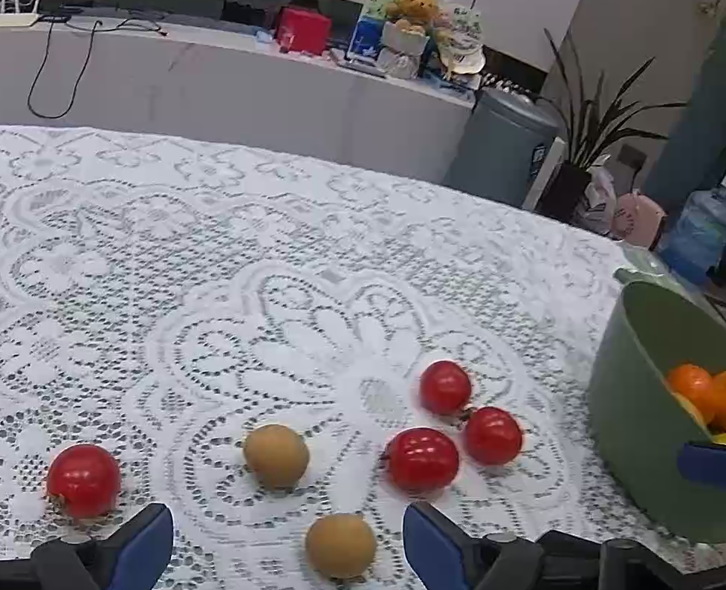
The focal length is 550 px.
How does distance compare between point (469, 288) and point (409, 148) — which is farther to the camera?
point (409, 148)

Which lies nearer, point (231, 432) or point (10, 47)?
point (231, 432)

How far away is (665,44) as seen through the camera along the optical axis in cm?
188.9

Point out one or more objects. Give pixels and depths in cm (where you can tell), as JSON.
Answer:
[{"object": "green bowl", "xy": [634, 406], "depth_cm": 27.8}, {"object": "grey bin", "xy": [504, 146], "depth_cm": 151.1}, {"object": "white lace cloth", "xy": [24, 301]}]

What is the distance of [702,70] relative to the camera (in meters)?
1.986

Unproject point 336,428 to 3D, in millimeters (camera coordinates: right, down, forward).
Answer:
(-13, 65, 266)

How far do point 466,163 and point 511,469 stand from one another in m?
1.441

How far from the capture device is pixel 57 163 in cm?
39.4

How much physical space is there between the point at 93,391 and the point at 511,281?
353 mm

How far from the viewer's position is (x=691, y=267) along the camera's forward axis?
2.210 m

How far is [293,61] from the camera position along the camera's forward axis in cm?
144.0

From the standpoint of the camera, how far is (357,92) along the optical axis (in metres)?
1.540

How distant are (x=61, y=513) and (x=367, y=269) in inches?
10.73

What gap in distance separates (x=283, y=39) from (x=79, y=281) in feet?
4.737

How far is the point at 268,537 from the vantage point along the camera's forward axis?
20.6 centimetres

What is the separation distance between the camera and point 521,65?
1.885 meters

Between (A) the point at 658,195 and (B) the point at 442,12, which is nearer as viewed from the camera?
(B) the point at 442,12

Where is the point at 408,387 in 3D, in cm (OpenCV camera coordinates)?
(2.6, 5.2, 31.1)
